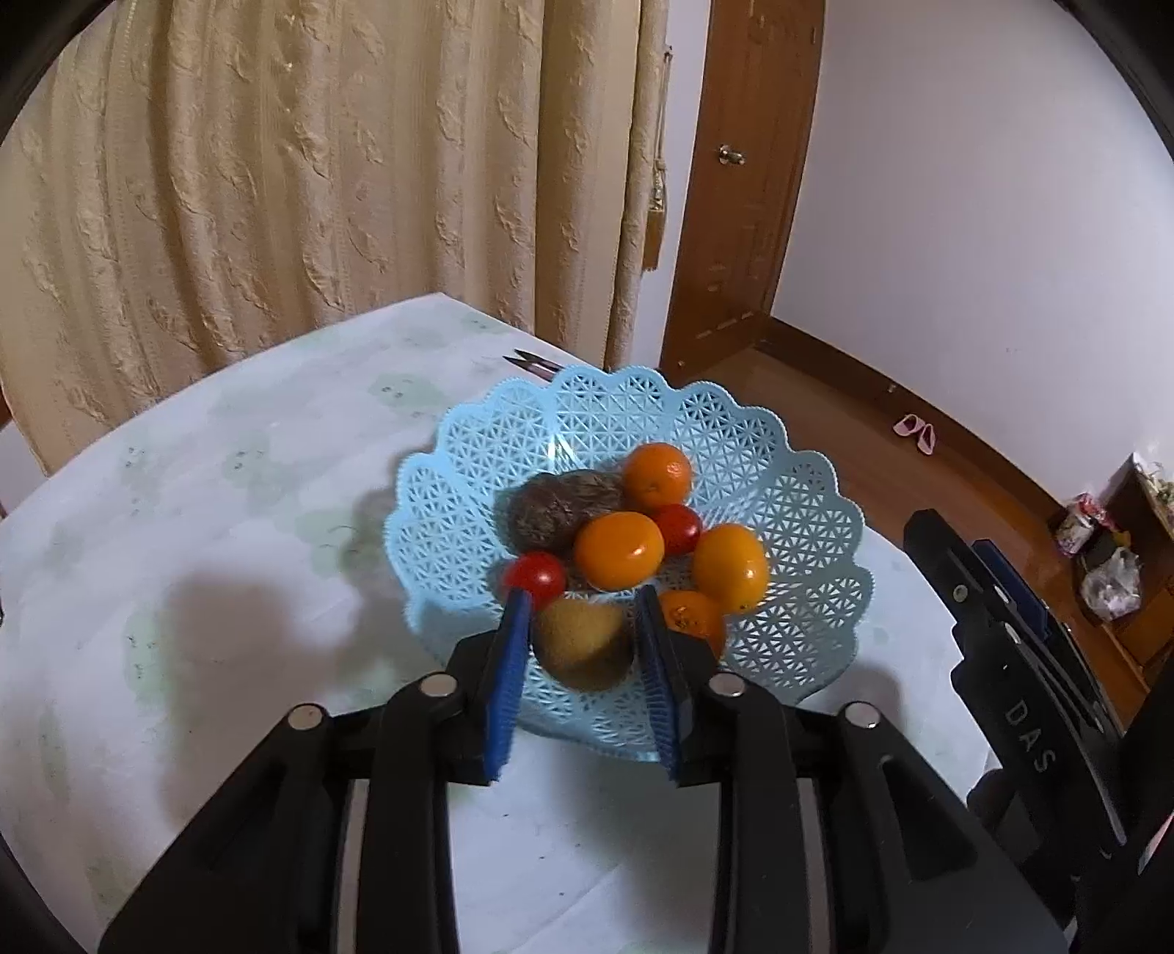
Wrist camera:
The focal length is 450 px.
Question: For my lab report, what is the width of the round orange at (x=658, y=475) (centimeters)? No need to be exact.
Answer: I'd say 4 centimeters.

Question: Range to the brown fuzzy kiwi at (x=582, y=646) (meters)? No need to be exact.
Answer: Somewhere near 0.11 meters.

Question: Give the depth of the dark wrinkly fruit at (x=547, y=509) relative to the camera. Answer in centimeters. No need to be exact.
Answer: 21 centimeters, roughly.

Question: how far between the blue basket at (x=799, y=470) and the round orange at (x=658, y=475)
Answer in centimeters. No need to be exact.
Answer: That's roughly 8 centimeters.

